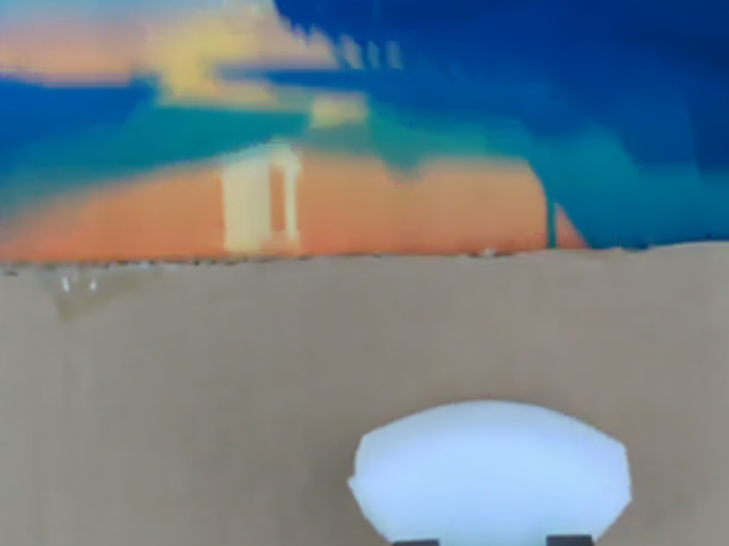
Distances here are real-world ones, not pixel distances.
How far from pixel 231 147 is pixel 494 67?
7.5 cm

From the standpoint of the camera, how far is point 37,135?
294mm

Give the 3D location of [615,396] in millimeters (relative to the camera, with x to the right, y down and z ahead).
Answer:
(69, 34, 278)

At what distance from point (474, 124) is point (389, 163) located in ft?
0.084

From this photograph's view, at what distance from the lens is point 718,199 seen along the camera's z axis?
27.6 cm

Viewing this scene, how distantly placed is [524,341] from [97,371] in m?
0.116

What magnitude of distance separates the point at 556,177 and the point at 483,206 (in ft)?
0.071

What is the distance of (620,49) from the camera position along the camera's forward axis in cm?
27.8

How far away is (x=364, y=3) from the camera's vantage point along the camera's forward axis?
0.285m

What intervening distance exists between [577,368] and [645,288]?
0.029 m

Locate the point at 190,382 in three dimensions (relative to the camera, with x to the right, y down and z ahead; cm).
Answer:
(-4.7, 3.0, 28.9)

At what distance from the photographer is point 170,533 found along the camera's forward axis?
0.289 metres

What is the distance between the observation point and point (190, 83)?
0.290 metres

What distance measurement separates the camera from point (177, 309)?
289 mm

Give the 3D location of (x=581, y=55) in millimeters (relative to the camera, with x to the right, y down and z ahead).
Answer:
(59, -60, 279)

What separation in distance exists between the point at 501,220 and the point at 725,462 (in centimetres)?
9.2

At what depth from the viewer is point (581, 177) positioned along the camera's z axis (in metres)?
0.280

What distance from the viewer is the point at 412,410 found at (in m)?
0.283
